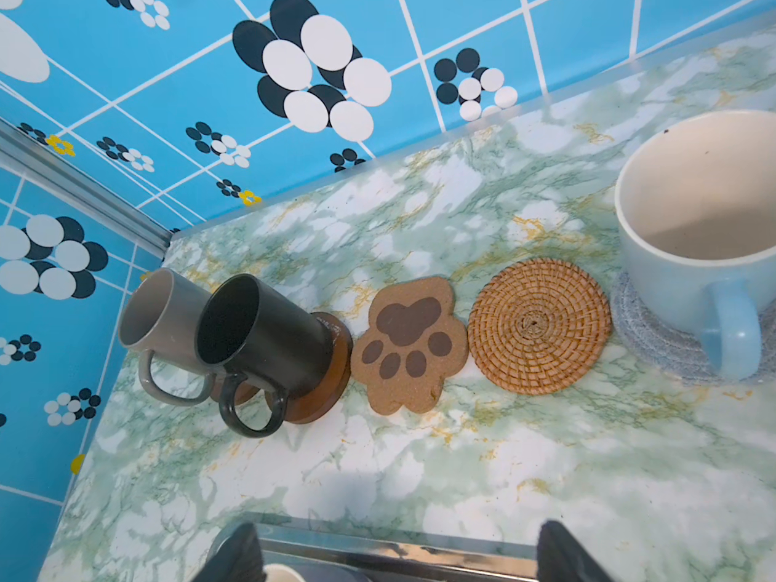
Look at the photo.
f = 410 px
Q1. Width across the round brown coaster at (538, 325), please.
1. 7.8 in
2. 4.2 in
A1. 2

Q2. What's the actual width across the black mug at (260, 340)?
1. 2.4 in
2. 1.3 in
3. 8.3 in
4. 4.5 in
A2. 4

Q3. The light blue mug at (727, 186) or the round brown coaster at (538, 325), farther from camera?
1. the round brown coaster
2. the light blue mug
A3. 1

